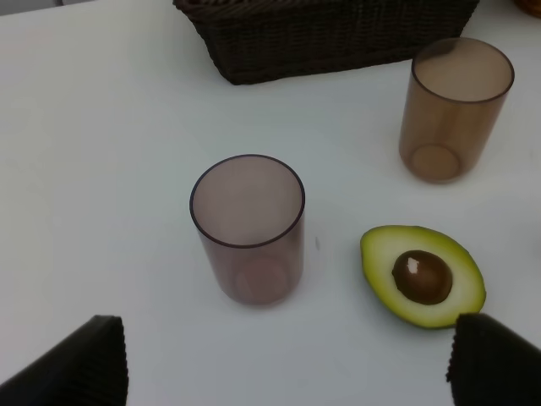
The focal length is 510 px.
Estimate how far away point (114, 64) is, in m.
0.551
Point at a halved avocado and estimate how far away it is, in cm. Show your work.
Pixel: (422, 276)
Edges: (366, 277), (482, 277)
Span in pixels = 482 - 366 = 116 px
Real span ≈ 7.6 cm
Distance = focal length · real span / span in pixels = 510 · 7.6 / 116 = 33.4 cm
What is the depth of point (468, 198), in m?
0.428
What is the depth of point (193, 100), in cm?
51.4
